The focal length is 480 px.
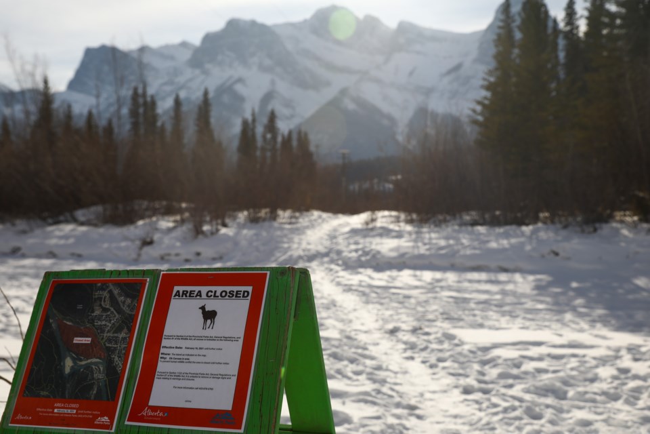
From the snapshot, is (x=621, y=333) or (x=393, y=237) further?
(x=393, y=237)

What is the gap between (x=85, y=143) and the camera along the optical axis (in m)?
21.3

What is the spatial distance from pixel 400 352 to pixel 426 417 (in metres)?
1.61

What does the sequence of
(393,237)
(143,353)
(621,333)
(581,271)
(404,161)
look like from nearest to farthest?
(143,353) < (621,333) < (581,271) < (393,237) < (404,161)

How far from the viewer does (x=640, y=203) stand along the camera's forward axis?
46.5ft

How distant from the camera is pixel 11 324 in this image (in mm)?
5410

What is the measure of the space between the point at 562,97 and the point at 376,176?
13742 mm

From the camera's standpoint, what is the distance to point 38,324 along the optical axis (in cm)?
227

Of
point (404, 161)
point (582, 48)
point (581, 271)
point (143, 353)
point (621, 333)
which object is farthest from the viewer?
point (582, 48)

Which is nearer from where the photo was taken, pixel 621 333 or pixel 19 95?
pixel 621 333

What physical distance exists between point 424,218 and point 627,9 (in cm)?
3009

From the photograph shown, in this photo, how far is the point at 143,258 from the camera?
14938 mm

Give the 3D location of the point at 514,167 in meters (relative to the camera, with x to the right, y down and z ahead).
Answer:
(11.47, -2.96, 28.77)

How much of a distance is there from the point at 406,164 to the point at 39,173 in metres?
16.4

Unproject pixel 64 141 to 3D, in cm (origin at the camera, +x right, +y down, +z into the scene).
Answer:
(-1191, -345, 2180)

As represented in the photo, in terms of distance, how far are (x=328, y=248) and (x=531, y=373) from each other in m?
10.3

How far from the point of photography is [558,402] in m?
3.86

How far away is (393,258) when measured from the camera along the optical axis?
13.0 meters

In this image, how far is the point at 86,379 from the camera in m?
2.11

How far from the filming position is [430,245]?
1388cm

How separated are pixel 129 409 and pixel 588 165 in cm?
1645

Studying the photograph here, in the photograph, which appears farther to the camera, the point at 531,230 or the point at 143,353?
the point at 531,230

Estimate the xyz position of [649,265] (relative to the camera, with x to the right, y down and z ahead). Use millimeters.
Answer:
(6969, 1039, 10227)
